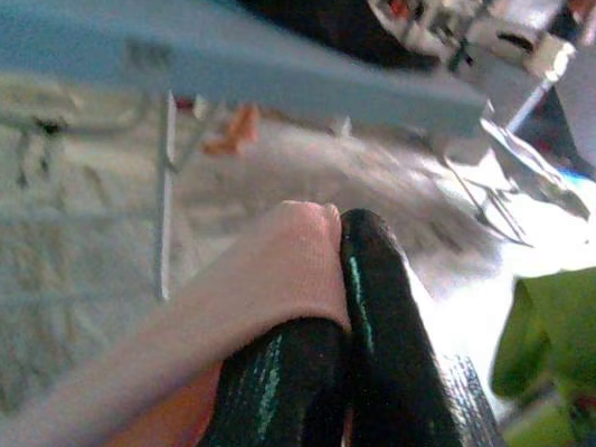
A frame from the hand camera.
direct distance the surface at [573, 422]–the surface at [78, 340] ... 0.829 m
the surface at [338, 225] z distance from camera ... 0.090 m
line length the surface at [338, 225] to the surface at [77, 28] ... 0.243 m
distance the surface at [310, 222] to the surface at [385, 322] ... 0.028 m
